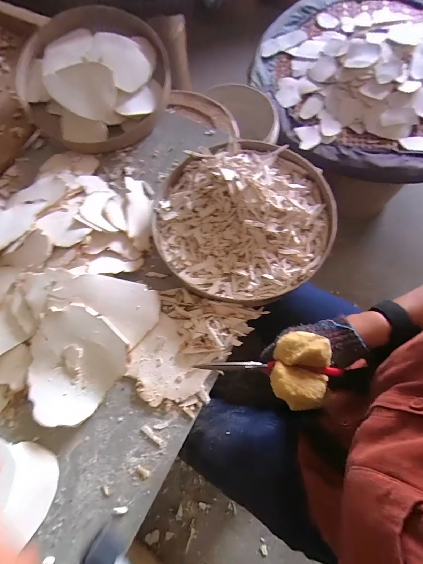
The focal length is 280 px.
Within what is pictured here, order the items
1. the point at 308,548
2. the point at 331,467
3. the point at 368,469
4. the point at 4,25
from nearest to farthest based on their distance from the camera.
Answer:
the point at 368,469 < the point at 331,467 < the point at 308,548 < the point at 4,25

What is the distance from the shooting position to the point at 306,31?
2.777ft

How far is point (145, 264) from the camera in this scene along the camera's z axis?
1.642 ft

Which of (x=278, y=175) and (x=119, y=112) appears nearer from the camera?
(x=278, y=175)

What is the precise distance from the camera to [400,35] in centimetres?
82.5

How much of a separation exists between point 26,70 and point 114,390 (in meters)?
0.664

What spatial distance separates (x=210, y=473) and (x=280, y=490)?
115 mm

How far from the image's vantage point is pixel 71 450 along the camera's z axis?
0.402 metres

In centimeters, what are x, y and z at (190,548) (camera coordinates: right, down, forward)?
(-6.1, 77.8, 80.7)

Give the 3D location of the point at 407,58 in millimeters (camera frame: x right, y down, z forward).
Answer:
(511, -582, 721)

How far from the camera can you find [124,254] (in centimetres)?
48.4

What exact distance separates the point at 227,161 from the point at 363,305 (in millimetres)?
751

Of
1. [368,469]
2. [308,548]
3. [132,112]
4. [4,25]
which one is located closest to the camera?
[368,469]

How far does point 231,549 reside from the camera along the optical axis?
80.7cm

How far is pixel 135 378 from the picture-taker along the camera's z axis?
0.434 metres

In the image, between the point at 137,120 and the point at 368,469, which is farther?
the point at 137,120

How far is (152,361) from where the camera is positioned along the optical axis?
43.4 centimetres

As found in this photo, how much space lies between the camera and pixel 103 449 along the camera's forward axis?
402 mm

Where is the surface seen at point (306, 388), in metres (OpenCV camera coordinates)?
(0.104, 0.117, 0.305)

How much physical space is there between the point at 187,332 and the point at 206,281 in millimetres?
88

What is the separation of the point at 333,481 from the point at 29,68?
0.895 meters

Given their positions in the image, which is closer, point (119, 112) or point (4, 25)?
point (119, 112)

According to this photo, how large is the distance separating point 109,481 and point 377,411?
0.361m
